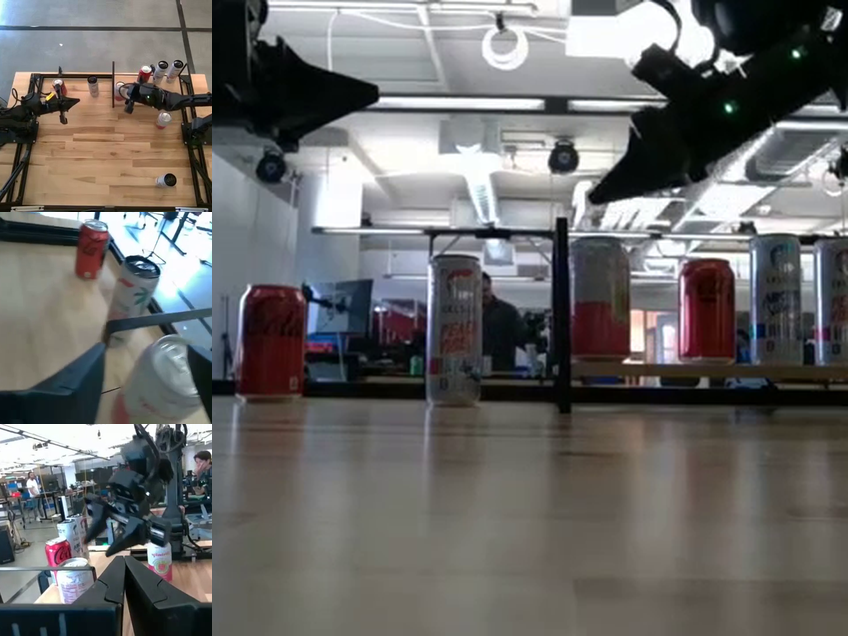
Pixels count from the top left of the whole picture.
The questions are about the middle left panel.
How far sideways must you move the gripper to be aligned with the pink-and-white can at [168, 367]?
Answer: 16 mm to the right, roughly.
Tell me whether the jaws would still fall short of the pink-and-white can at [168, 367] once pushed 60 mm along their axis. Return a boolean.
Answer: false
